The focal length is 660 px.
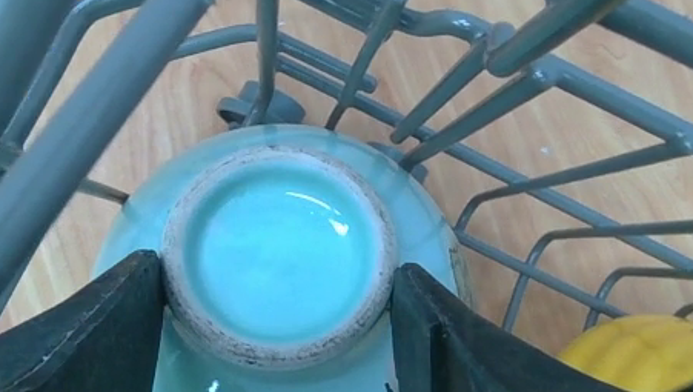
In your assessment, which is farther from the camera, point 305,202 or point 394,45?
point 394,45

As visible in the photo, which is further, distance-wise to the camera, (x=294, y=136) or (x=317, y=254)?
(x=294, y=136)

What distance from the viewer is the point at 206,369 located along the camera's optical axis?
134 millimetres

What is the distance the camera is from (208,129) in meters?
0.265

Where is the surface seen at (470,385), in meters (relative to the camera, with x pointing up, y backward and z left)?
(-0.023, -0.080, -0.015)

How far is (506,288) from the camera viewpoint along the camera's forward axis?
0.278 meters

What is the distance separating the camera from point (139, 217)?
0.151 meters

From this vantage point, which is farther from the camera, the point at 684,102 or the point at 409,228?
the point at 684,102

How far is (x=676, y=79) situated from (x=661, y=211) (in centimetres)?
5.9

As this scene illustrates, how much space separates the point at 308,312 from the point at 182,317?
25 millimetres

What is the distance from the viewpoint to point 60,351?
0.290 ft

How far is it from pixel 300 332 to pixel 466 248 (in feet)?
0.529

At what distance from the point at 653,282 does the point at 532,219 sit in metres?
0.059

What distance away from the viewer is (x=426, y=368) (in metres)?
0.105

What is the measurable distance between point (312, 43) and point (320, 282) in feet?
0.542

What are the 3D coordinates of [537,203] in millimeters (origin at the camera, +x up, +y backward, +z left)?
(-3, -283, -80)

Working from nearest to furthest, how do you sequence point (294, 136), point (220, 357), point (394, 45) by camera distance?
point (220, 357), point (294, 136), point (394, 45)

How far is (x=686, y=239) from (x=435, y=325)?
9.02 inches

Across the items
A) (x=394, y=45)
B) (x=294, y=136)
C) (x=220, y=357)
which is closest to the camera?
(x=220, y=357)

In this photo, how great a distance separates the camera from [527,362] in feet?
0.289

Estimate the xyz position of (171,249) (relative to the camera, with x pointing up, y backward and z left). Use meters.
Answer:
(-0.011, -0.128, 0.034)

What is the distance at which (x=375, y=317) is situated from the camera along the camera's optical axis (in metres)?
0.130

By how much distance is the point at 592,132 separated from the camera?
289 mm
